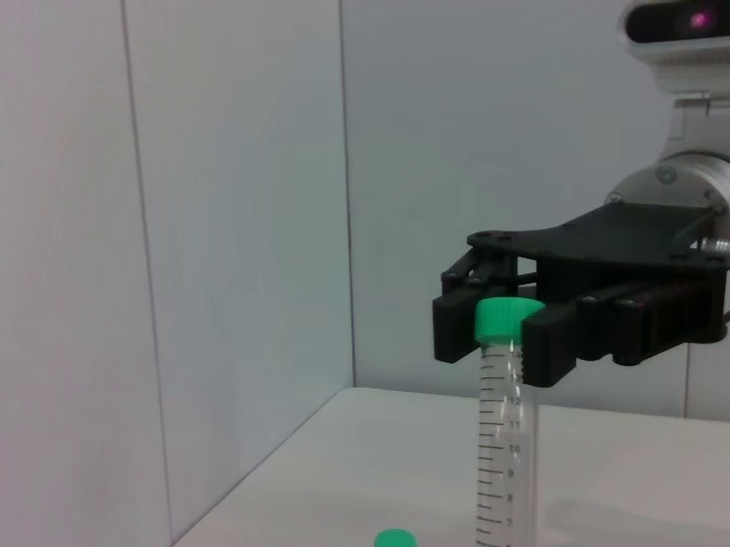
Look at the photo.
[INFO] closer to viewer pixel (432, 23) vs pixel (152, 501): pixel (152, 501)
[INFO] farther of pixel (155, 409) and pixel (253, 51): pixel (253, 51)
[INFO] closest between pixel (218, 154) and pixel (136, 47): pixel (136, 47)
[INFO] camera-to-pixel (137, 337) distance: 48 cm
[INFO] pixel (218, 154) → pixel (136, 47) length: 12 cm
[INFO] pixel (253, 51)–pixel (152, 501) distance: 38 cm
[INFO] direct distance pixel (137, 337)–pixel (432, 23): 48 cm
